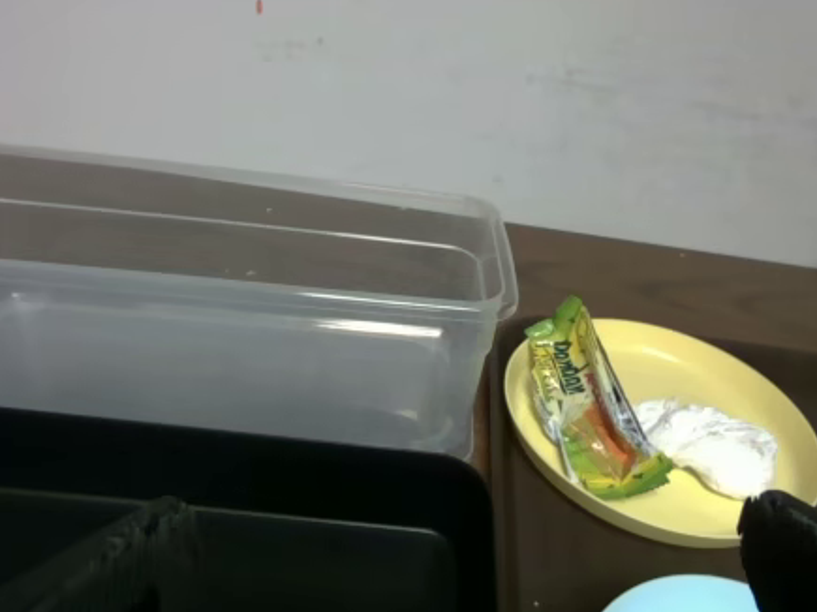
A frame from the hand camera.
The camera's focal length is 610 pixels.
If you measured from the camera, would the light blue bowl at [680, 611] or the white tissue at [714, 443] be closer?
The light blue bowl.
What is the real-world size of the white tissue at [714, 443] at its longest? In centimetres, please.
My estimate is 8cm.
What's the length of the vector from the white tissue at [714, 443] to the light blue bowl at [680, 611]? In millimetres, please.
About 120mm.
